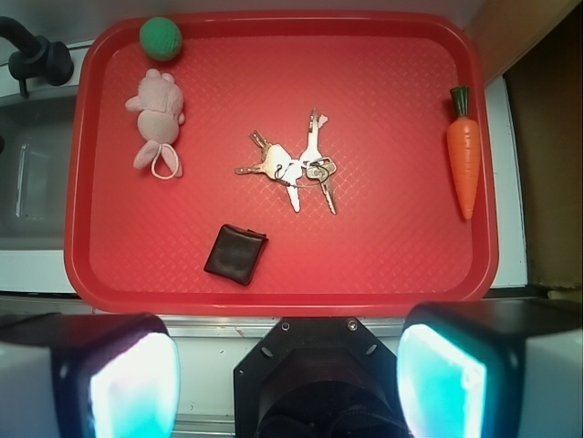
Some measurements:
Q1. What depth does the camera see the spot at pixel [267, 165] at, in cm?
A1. 29.7 cm

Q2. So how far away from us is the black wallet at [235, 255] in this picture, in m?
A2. 0.276 m

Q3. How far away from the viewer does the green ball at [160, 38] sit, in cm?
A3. 29.0 cm

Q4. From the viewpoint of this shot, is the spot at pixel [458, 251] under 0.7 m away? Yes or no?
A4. yes

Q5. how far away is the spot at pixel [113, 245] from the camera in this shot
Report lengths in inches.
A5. 11.7 in

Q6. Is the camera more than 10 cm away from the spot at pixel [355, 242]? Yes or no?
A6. yes

